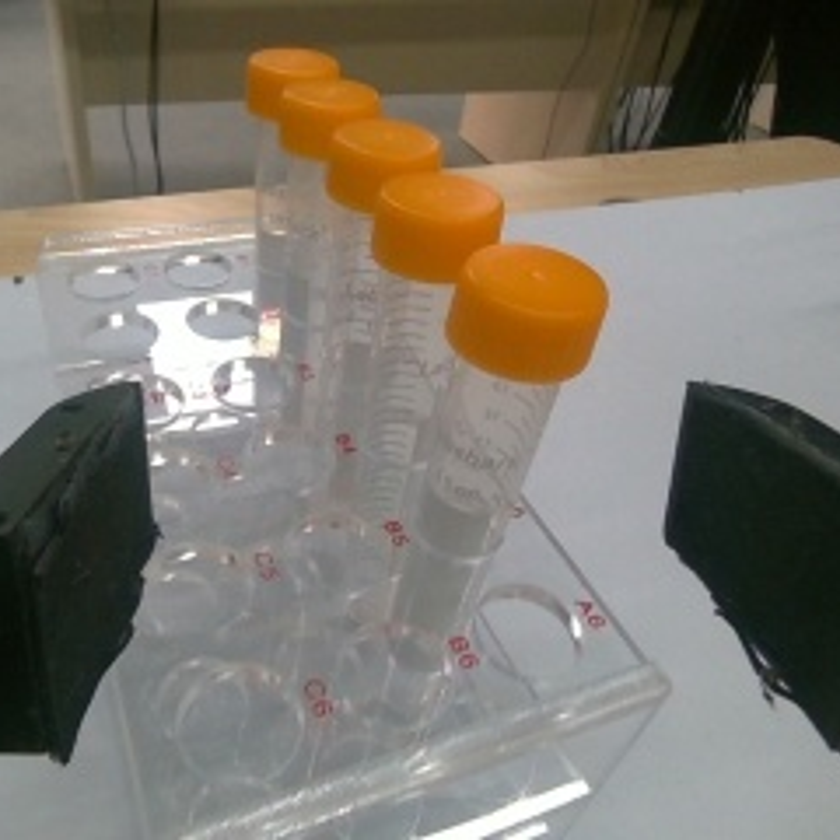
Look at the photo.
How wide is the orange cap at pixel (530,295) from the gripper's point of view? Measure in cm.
About 2.0 cm, judging by the image.
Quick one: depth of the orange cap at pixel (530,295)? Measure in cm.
The camera is 10.1 cm from the orange cap at pixel (530,295).
